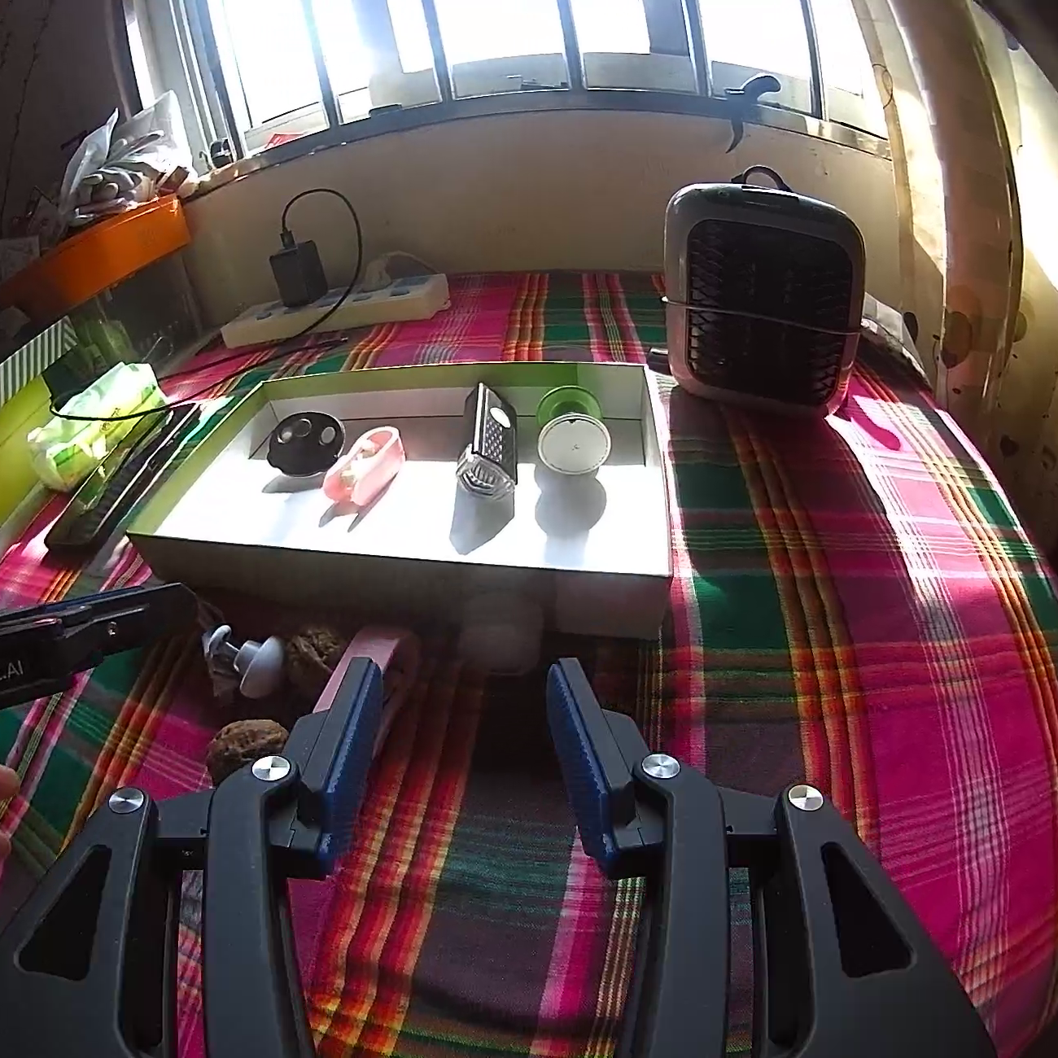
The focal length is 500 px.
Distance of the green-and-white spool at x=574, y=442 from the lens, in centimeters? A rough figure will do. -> Approximately 22 centimeters
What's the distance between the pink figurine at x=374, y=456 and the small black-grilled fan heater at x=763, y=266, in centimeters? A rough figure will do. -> Approximately 23 centimeters
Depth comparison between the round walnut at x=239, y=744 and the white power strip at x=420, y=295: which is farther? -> The white power strip
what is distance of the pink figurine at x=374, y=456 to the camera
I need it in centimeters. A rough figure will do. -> Approximately 25 centimeters
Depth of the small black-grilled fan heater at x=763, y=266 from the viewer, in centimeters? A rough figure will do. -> Approximately 19 centimeters
